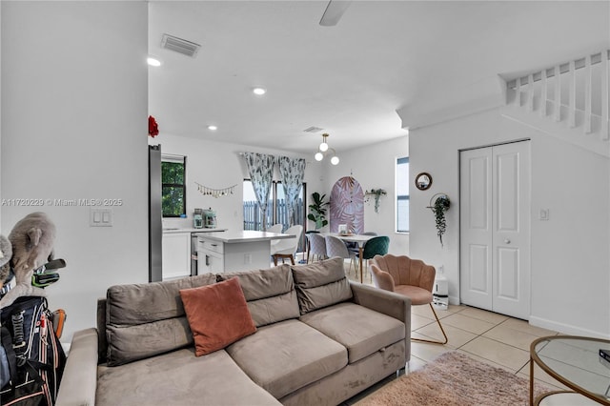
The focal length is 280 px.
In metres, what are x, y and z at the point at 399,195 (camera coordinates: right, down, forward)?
(1.99, -0.15, 5.97)

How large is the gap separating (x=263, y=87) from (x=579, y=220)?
3.68 meters

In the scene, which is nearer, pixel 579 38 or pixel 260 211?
pixel 579 38

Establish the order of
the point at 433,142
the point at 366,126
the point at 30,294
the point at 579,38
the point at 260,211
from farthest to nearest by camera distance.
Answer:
the point at 260,211 → the point at 366,126 → the point at 433,142 → the point at 579,38 → the point at 30,294

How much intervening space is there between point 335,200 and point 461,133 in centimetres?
392

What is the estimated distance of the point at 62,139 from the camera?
1.73 m

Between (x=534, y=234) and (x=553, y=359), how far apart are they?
2.02m

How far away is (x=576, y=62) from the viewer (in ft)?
9.18

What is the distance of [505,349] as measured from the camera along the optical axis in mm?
2631

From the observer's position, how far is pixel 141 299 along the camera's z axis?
5.52 feet

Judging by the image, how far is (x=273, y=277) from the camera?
2270 millimetres

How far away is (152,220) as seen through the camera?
6.75 feet

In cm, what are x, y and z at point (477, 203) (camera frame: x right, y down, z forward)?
(224, 1, 368)

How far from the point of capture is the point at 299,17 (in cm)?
215

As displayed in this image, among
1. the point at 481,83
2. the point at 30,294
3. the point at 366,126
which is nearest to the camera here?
the point at 30,294

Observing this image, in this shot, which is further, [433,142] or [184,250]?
[184,250]

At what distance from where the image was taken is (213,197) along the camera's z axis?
5.99m

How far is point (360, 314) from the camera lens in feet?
7.50

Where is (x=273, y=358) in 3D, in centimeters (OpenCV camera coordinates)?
(-18, 90, 164)

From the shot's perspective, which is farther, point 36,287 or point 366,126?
point 366,126

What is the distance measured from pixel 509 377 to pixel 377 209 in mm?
4276

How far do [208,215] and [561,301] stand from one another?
5.44 metres

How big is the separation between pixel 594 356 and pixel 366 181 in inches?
201
